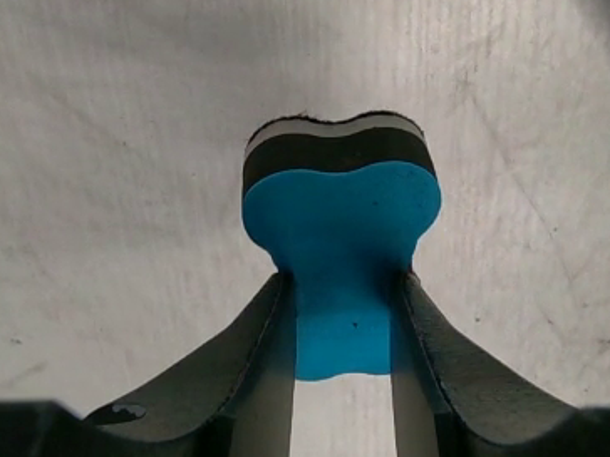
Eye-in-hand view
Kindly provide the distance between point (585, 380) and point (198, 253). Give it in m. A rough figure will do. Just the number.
0.18
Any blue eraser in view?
Yes
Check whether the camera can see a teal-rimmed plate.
No
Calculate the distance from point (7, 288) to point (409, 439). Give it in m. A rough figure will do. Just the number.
0.20
